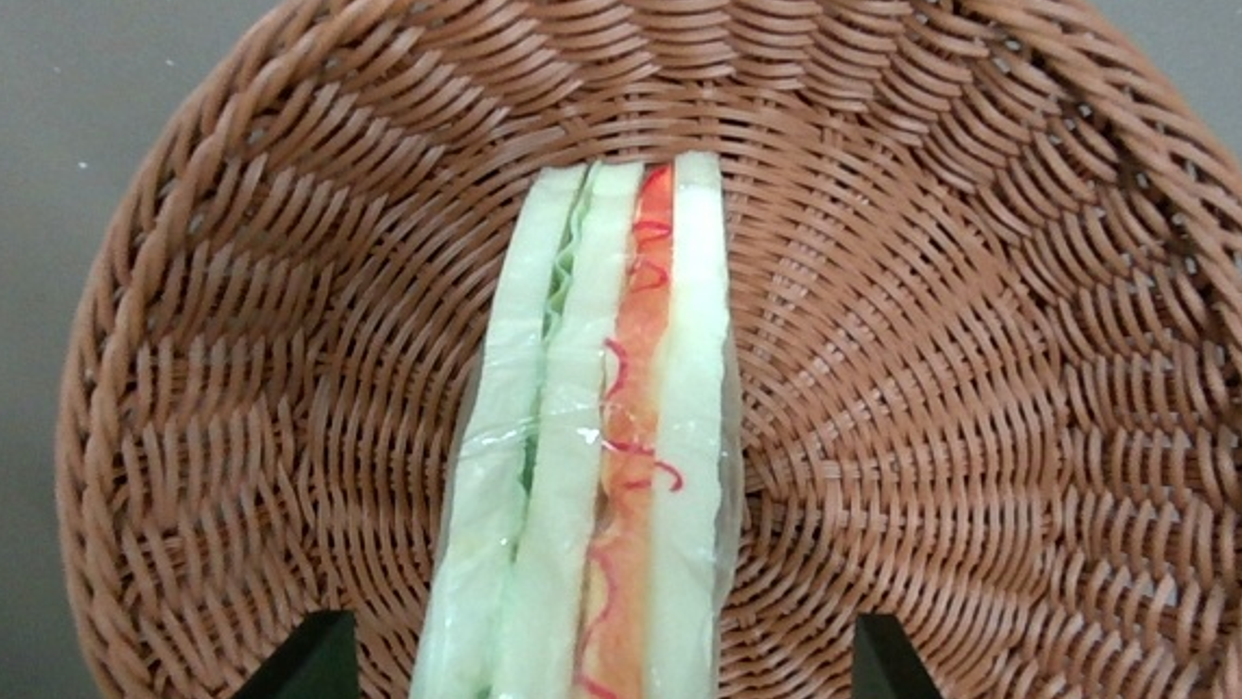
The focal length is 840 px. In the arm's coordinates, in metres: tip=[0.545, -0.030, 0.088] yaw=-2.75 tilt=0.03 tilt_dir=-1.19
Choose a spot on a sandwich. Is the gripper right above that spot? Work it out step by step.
Sandwich: at (596, 517)
Going straight down, the gripper lands at: (612, 626)
Gap right in the image ≈ -0.001 m
Gap up in the image ≈ 0.027 m
Image right, in the arm's axes = (cos(yaw), sin(yaw)) = (cos(-2.75), sin(-2.75)) = (-0.924, -0.382)
Image up, in the arm's axes = (-sin(yaw), cos(yaw)) = (0.382, -0.924)
Move = gap right × image right + gap up × image up = -0.001 × (-0.924, -0.382) + 0.027 × (0.382, -0.924) = (0.011, -0.025) m
New position = tip + move = (0.545, -0.030) + (0.011, -0.025) = (0.556, -0.055) m
Length of the move = √(0.011² + (-0.025)²) = 0.027 m
Lined up (within 0.02 m)? 0.027 ≥ 0.02, so no
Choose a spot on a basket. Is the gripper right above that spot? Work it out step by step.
Basket: at (997, 304)
Going straight down, the gripper lands at: (612, 626)
Gap right in the image ≈ 0.101 m
Gap up in the image ≈ 0.056 m
Image right, in the arm's axes = (cos(yaw), sin(yaw)) = (cos(-2.75), sin(-2.75)) = (-0.924, -0.382)
Image up, in the arm's axes = (-sin(yaw), cos(yaw)) = (0.382, -0.924)
Move = gap right × image right + gap up × image up = 0.101 × (-0.924, -0.382) + 0.056 × (0.382, -0.924) = (-0.072, -0.090) m
New position = tip + move = (0.545, -0.030) + (-0.072, -0.090) = (0.473, -0.120) m
Length of the move = √((-0.072)² + (-0.090)²) = 0.115 m
Lined up (within 0.02 m)? 0.115 ≥ 0.02, so no
